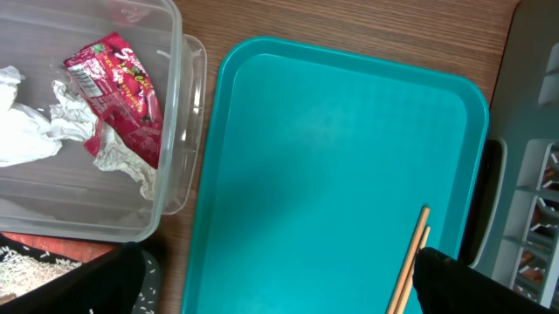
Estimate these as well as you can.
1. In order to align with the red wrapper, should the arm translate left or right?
left
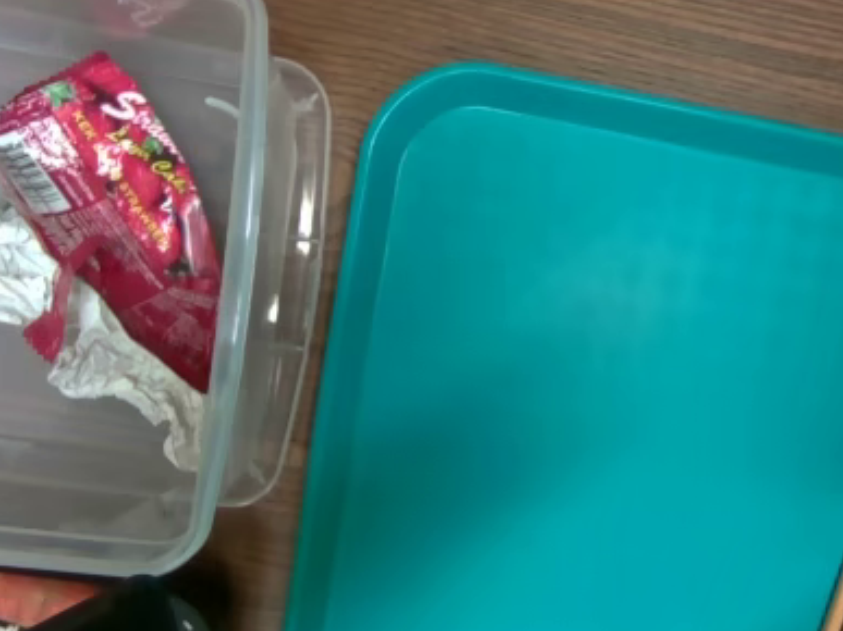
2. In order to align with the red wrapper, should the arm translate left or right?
left
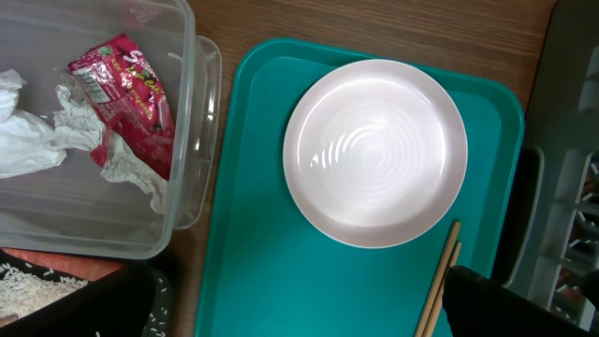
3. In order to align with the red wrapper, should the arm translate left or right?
left
